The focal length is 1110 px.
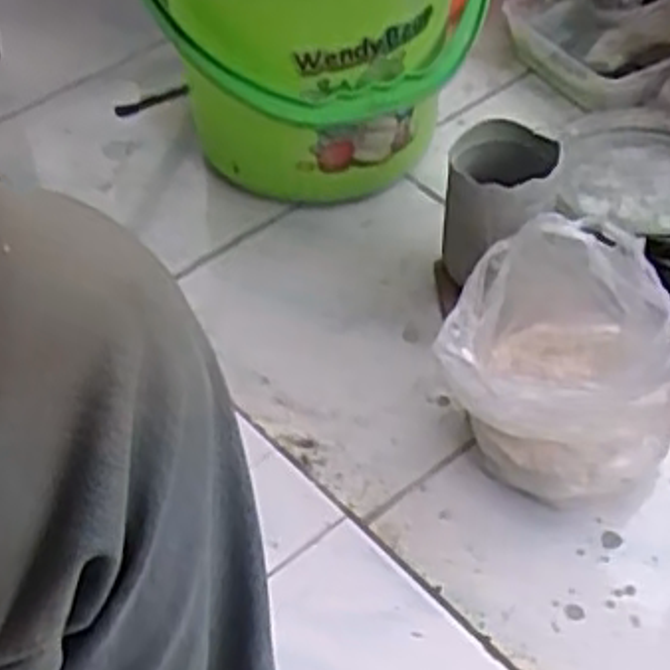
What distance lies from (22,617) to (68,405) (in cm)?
6.9

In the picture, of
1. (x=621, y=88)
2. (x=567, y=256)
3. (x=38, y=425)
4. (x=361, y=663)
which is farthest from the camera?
(x=621, y=88)

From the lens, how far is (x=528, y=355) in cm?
90.6

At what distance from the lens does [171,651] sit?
403 mm

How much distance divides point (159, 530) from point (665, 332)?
1.543 feet

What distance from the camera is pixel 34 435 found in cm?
32.9

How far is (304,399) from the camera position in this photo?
0.919 metres

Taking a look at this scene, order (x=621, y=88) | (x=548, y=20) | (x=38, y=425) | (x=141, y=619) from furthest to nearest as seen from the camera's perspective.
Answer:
(x=548, y=20) → (x=621, y=88) → (x=141, y=619) → (x=38, y=425)

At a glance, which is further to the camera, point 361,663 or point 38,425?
point 361,663

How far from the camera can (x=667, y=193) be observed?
105.9 centimetres

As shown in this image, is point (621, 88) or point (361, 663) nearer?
point (361, 663)

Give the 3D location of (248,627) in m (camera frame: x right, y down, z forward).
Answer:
(-0.035, 0.119, 0.447)

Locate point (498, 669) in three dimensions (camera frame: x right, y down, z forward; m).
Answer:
(0.106, 0.216, 0.710)

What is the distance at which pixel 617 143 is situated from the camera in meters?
1.136

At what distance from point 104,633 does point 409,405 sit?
1.787 ft

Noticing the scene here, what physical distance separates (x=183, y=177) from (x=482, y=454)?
0.478 meters

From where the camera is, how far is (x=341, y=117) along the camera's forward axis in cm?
99.0

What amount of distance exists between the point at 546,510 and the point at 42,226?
22.11 inches

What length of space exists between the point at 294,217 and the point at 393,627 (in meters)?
0.477

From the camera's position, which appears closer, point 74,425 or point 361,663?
point 74,425

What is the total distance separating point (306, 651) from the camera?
2.439 ft

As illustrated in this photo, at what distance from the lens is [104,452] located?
1.107 feet

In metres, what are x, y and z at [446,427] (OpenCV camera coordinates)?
(0.090, 0.074, 0.891)
